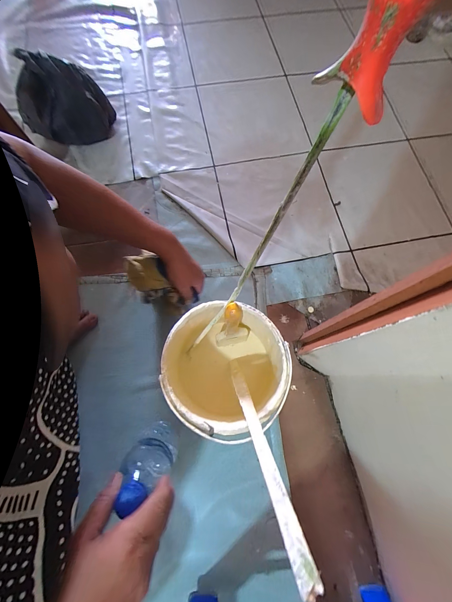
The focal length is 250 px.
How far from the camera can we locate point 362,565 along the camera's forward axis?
438mm

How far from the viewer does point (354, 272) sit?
1.915ft

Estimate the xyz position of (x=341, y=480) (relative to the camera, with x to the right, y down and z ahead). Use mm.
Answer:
(220, 342, 473)

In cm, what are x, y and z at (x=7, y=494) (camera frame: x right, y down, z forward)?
(-17.5, 15.5, 19.9)

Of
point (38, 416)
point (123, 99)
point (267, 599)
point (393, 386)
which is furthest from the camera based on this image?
point (123, 99)

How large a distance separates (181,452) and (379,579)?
1.318 feet

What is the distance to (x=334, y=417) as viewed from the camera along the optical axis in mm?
508

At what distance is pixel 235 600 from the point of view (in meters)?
0.42

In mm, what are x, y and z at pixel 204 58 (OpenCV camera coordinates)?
(-66, -737, 754)

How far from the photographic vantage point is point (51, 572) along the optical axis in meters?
0.19

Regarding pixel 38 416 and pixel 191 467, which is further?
pixel 191 467

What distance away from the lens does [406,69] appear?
72.9 cm

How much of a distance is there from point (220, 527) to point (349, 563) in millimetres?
233

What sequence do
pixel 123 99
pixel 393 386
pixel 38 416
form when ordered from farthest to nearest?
pixel 123 99 > pixel 393 386 > pixel 38 416

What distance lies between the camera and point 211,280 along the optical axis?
58.2 cm

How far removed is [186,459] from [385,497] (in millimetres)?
343

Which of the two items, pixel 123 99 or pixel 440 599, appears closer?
pixel 440 599

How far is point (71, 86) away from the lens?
0.58 meters

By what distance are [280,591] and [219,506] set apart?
0.525ft

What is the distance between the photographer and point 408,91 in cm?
73.6

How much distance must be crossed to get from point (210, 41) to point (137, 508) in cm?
107.8

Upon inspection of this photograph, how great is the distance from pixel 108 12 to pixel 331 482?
121.8 centimetres

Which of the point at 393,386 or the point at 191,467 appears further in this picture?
the point at 191,467
